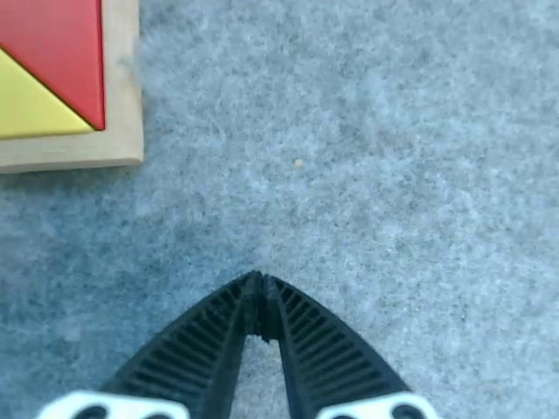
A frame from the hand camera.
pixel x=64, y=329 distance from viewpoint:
5.1 inches.
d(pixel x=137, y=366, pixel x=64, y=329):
2.3 inches.
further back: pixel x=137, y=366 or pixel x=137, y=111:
Pixel x=137, y=111.
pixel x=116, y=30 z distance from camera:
5.2 inches.
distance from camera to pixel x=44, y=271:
5.1 inches.
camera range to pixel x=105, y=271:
5.2 inches.
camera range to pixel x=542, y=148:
5.7 inches.
